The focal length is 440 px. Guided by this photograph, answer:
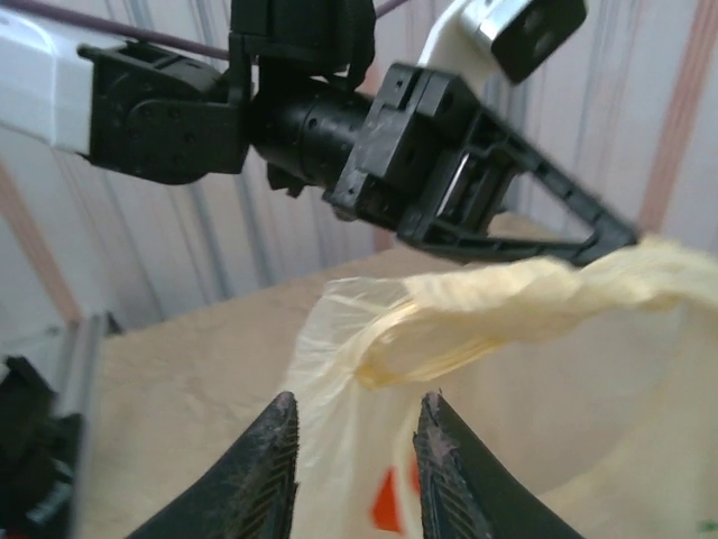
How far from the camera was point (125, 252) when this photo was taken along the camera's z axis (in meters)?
0.657

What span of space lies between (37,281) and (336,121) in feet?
2.011

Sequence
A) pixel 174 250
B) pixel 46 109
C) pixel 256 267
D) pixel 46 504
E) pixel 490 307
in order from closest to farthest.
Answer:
pixel 490 307
pixel 46 109
pixel 46 504
pixel 174 250
pixel 256 267

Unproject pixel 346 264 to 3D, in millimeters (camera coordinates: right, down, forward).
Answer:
(-17, -4, 727)

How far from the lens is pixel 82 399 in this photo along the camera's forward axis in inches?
20.67

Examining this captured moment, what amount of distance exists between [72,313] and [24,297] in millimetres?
65

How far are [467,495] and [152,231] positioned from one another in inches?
26.96

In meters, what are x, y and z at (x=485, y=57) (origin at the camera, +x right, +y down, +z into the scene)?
(0.056, -0.091, 0.191)

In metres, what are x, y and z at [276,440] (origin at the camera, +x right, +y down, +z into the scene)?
(-0.014, 0.030, 0.075)

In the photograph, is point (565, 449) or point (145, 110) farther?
point (565, 449)

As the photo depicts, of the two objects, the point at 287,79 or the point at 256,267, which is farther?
the point at 256,267

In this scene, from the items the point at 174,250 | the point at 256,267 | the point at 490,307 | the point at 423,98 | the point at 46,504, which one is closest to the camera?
the point at 490,307

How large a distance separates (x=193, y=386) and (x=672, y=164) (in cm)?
66.3

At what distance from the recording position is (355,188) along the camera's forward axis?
17.4cm

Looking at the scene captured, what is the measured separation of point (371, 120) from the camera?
0.573 ft

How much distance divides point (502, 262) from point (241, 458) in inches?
5.53

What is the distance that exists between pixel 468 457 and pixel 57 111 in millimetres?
241

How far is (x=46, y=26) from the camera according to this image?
0.206 meters

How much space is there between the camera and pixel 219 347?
1.901ft

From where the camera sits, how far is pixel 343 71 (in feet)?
0.757

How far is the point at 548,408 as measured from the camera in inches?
17.47

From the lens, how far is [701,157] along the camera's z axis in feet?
1.748
